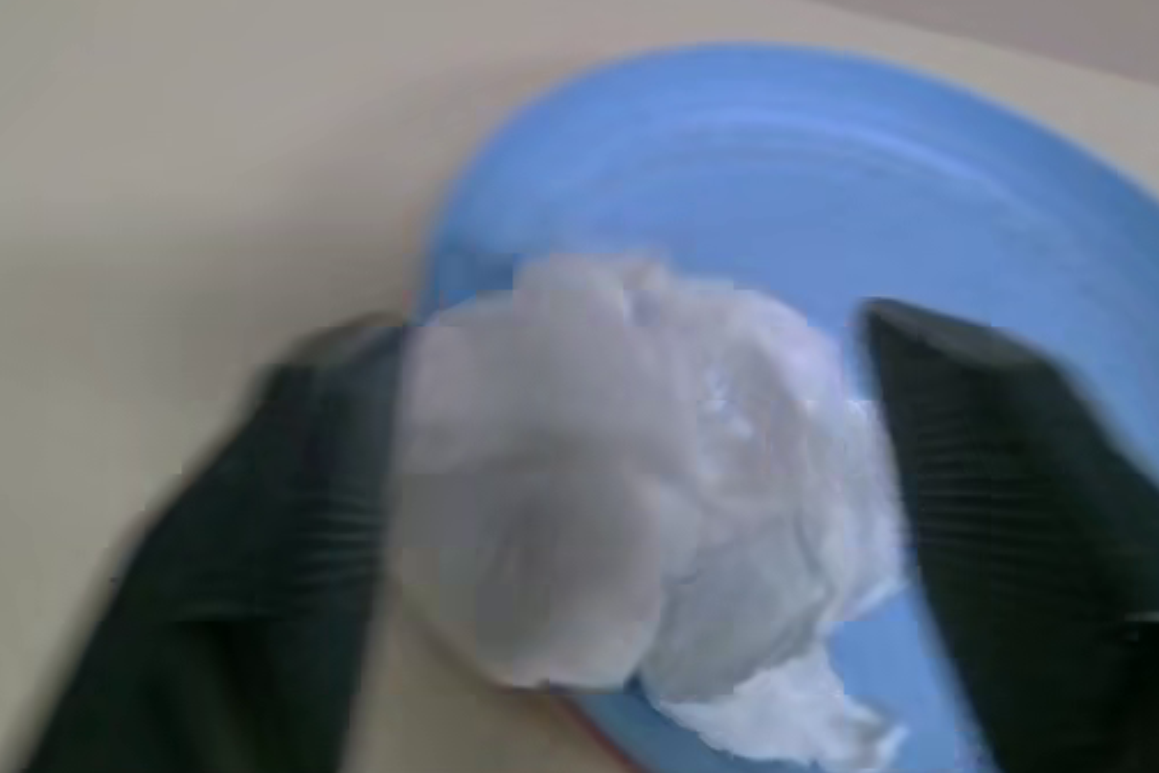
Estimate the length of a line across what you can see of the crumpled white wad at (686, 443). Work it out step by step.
Actual size: about 6.5 cm
Edges: (613, 686), (734, 285)
Size in pixels = sqrt((734 - 613)^2 + (686 - 285)^2) = 419 px
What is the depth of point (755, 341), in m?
0.143
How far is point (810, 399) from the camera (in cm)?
14.0
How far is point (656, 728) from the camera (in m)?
0.127
